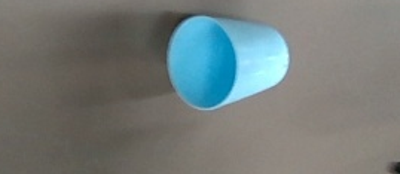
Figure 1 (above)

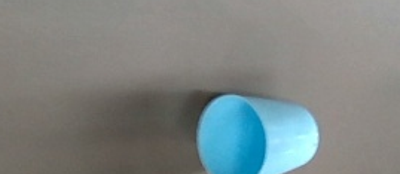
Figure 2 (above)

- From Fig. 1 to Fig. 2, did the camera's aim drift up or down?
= up
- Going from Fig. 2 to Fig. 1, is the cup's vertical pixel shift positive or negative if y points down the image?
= negative
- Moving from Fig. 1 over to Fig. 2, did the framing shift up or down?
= up
